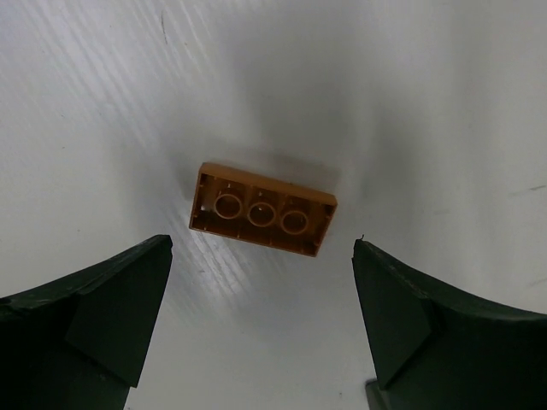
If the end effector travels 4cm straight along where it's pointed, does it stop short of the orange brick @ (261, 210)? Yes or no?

no

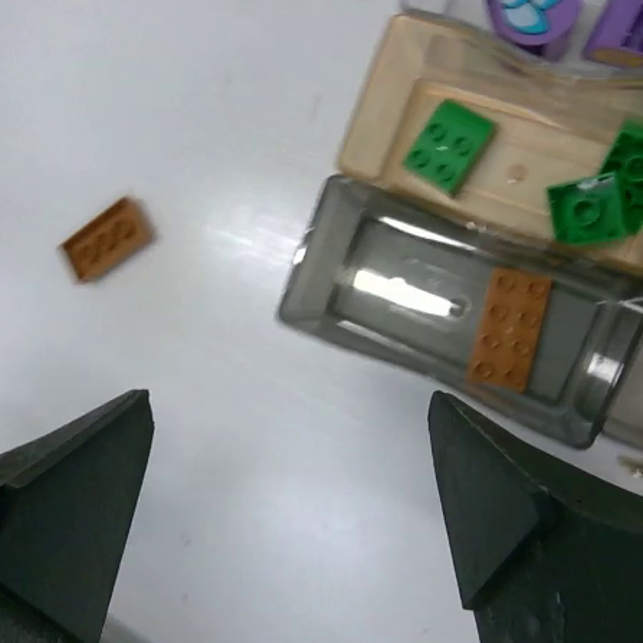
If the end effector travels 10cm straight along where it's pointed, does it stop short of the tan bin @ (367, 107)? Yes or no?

yes

